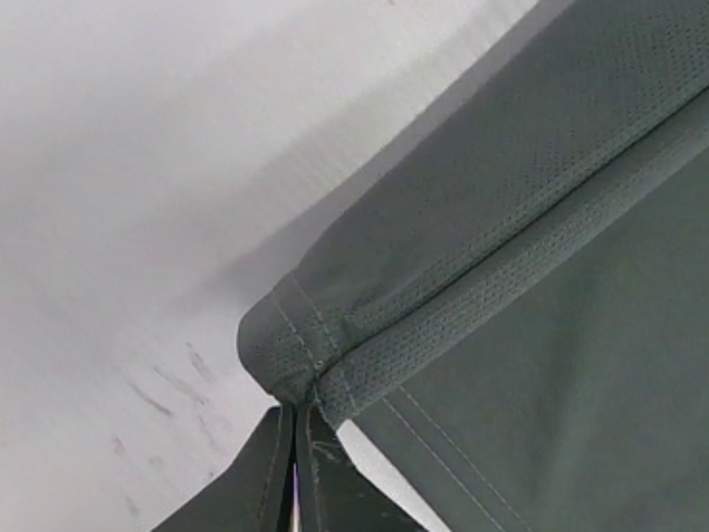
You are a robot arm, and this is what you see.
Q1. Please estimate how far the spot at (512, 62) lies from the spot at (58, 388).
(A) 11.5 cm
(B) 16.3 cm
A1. (B)

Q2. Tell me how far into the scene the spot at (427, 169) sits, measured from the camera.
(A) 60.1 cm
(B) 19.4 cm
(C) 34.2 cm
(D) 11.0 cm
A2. (B)

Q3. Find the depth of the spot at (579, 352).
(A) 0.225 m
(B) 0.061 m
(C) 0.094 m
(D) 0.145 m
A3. (A)

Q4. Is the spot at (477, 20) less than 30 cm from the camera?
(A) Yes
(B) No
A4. (A)

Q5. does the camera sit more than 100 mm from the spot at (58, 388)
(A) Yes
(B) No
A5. (A)

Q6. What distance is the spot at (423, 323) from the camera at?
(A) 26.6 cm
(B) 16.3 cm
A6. (B)

